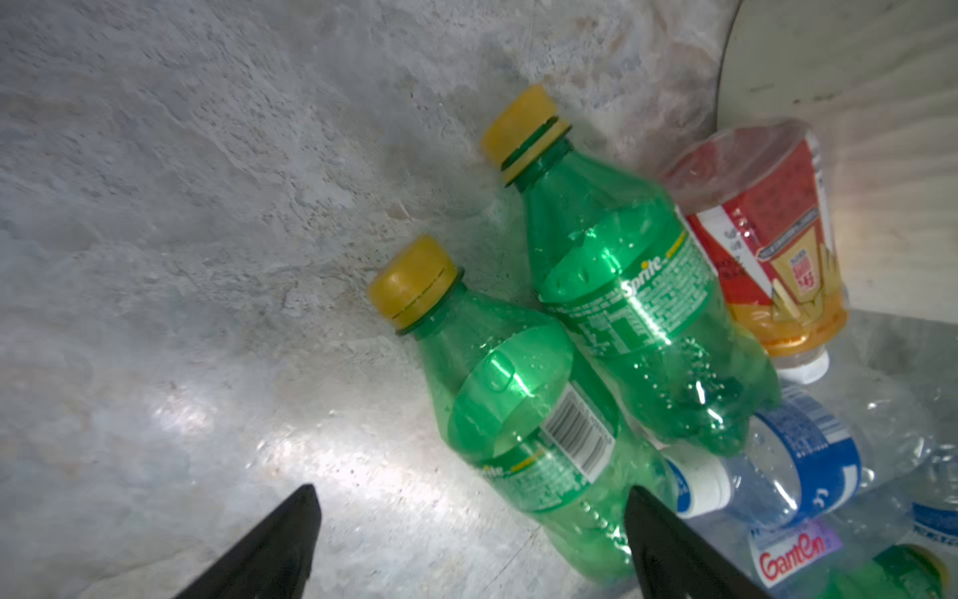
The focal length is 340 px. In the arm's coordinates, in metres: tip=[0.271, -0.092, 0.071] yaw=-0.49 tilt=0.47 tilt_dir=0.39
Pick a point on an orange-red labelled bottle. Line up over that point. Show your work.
Orange-red labelled bottle: pixel (762, 243)
Spot straight below the gripper: (424, 409)
Error right in the picture ~ 0.127 m
Error up in the picture ~ 0.071 m
Picture right, in the arm's axes = (cos(yaw), sin(yaw)) = (cos(-0.49), sin(-0.49)) = (0.882, -0.471)
Picture up, in the arm's axes = (-sin(yaw), cos(yaw)) = (0.471, 0.882)
Move = error right * picture right + error up * picture up = 0.127 * (0.882, -0.471) + 0.071 * (0.471, 0.882) = (0.145, 0.003) m
Target = tip + move = (0.271, -0.092) + (0.145, 0.003) = (0.416, -0.089) m
Distance to move = sqrt(0.145**2 + 0.003**2) = 0.145 m
Lined up already (within 0.02 m)? 0.145 >= 0.02, so no
